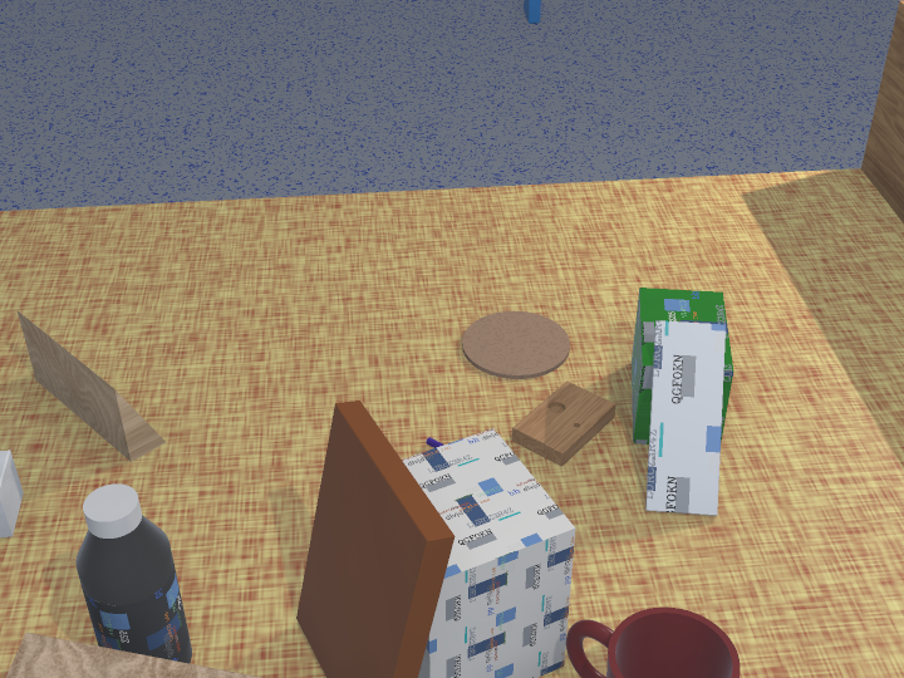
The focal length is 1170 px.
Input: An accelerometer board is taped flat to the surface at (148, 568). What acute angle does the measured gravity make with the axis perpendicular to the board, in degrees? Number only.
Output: 64
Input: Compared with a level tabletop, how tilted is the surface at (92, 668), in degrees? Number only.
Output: 17
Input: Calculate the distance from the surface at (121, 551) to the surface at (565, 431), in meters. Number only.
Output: 0.358
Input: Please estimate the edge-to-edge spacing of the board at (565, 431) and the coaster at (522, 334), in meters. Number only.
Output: 0.029
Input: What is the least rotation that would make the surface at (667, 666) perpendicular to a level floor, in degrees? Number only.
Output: 2
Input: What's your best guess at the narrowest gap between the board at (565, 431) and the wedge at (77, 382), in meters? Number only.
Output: 0.264
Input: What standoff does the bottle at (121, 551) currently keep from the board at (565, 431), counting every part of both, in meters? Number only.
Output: 0.284
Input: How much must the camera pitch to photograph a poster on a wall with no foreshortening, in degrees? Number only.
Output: 36
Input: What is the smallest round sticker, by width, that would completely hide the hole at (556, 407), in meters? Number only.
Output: 0.013
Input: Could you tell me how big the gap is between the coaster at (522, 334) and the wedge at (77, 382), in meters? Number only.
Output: 0.253
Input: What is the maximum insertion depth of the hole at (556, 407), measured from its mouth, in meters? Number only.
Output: 0.004
